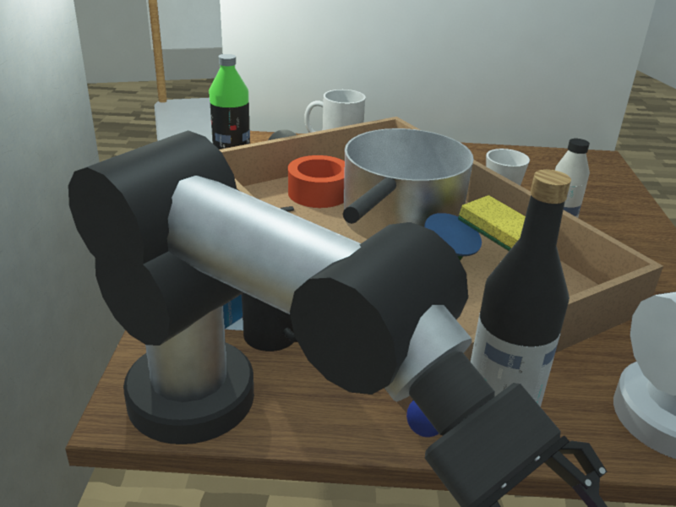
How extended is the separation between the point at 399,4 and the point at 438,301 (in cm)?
93.6

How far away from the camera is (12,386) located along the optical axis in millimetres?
1156

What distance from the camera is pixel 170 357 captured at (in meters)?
0.665

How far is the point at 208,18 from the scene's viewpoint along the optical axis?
7.307 feet

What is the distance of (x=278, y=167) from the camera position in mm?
1209

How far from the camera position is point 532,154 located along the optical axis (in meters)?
1.370

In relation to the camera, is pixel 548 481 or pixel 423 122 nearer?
pixel 548 481

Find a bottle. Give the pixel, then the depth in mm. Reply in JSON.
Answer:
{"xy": [526, 297], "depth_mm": 592}

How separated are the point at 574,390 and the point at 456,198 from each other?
0.352m

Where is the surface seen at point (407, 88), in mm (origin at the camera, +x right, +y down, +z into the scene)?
(145, -343, 1402)

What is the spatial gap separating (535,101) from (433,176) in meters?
0.391

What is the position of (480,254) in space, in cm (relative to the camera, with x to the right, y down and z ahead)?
(21.6, 0.2, 102.5)

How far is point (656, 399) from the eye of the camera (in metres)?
0.719

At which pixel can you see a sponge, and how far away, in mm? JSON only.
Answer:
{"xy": [493, 220], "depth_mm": 958}

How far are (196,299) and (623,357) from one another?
0.538m

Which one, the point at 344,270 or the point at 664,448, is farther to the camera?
the point at 664,448

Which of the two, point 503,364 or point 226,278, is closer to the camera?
point 226,278

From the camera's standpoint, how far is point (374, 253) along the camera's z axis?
540 millimetres

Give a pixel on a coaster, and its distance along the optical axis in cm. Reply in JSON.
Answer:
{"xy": [455, 233], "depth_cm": 96.8}

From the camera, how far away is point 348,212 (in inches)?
32.80
